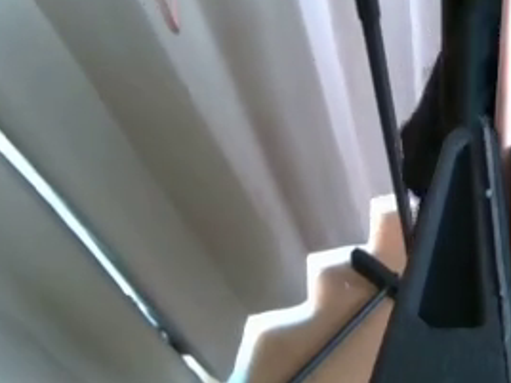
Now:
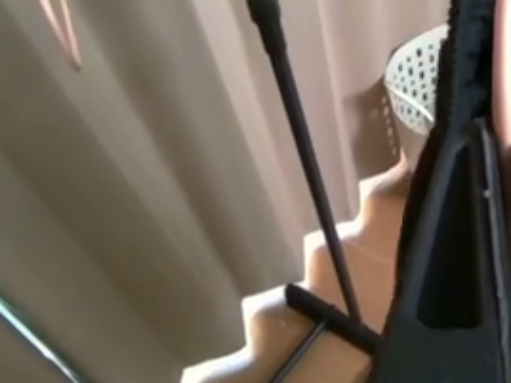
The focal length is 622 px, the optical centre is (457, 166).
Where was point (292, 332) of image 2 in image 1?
[356, 296]
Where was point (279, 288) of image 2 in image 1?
[344, 249]
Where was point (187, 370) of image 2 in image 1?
[252, 317]
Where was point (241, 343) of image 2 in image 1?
[303, 297]
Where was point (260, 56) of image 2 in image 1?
[351, 20]
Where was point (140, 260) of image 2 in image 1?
[218, 210]
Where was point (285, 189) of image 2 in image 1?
[359, 153]
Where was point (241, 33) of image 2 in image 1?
out of view
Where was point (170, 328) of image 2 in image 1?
[241, 277]
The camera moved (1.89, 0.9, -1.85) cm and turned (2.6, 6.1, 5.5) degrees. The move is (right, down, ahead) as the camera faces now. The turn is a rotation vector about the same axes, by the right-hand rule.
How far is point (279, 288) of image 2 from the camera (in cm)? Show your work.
In image 1: (344, 249)
Lens distortion: small
With the camera's turn undone = (344, 249) rotated by (-2.6, -6.1, -5.5) degrees = (283, 294)
Disparity in y = 294 - 288 = 6 px, too small to triangulate
Estimated depth ≈ 134.1 cm
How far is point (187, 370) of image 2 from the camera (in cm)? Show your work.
In image 1: (252, 317)
Lens distortion: small
With the camera's turn undone = (252, 317) rotated by (-2.6, -6.1, -5.5) degrees = (190, 378)
Disparity in y = 378 - 370 = 8 px, too small to triangulate
Estimated depth ≈ 121.3 cm
